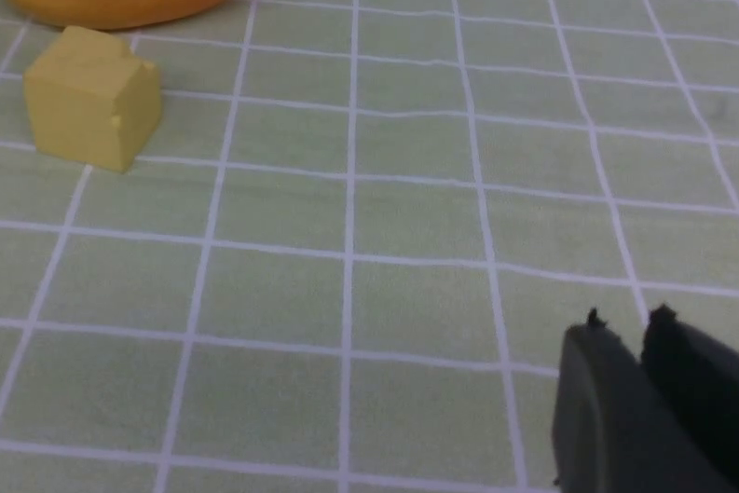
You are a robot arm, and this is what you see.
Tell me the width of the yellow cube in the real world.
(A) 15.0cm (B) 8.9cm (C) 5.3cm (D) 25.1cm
C

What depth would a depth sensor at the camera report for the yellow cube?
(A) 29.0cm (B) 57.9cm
A

